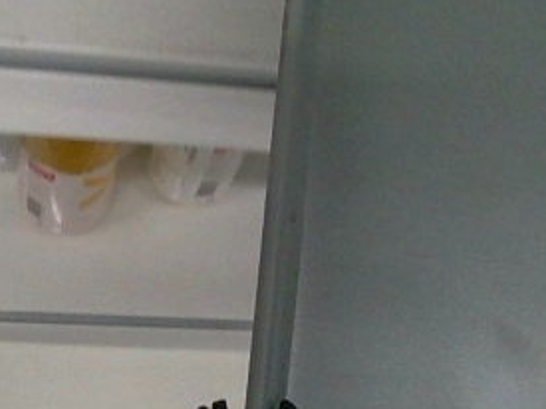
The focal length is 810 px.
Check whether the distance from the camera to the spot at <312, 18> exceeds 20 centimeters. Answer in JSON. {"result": false}
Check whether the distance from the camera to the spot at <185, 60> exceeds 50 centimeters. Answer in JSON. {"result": false}
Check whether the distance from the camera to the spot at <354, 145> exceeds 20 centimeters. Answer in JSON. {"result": false}
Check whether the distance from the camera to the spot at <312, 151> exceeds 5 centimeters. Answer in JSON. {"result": true}
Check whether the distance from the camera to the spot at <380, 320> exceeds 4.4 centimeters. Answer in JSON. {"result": true}
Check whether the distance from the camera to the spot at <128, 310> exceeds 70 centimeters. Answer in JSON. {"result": false}
